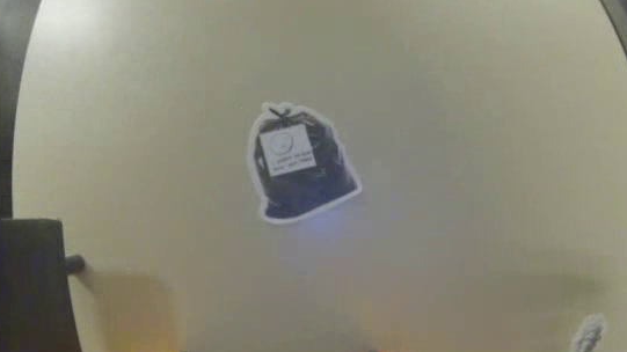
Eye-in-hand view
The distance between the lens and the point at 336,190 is 6 inches.
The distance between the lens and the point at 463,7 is 7 inches.
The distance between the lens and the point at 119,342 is 5 inches.
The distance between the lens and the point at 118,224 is 6 inches.
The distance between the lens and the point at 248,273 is 6 inches.
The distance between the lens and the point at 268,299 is 6 inches.
